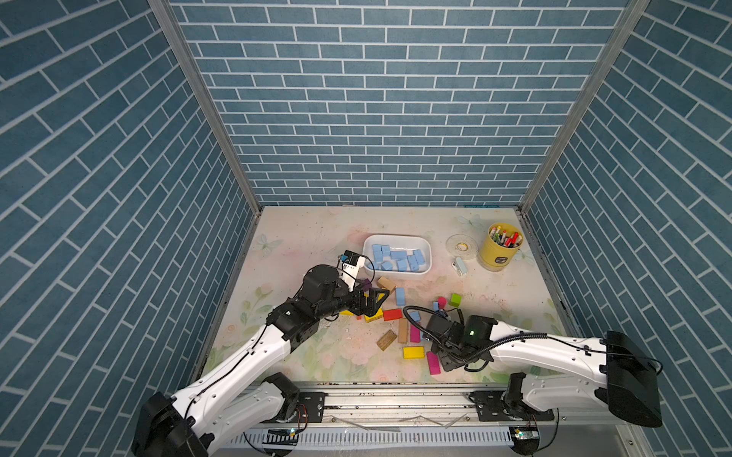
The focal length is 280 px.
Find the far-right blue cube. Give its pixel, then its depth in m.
(402, 265), 1.029 m
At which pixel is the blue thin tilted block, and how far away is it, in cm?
(413, 266), 103.4 cm
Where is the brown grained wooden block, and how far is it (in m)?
(386, 340), 0.857 m
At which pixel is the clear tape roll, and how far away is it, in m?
(464, 246), 1.100 m
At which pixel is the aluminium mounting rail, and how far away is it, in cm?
(384, 406), 76.8 cm
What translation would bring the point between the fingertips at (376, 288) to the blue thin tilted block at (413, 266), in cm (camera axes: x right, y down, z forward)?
13.3, -2.7, 28.2
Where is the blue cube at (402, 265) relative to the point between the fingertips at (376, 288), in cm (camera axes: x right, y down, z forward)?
9.1, -3.0, 27.7
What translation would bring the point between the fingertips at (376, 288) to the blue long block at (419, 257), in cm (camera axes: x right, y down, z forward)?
15.7, -5.6, 30.6
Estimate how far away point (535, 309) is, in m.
0.94
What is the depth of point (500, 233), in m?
0.96
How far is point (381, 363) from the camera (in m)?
0.83
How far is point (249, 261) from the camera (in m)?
1.07
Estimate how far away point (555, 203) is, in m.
1.06
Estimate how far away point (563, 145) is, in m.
1.01
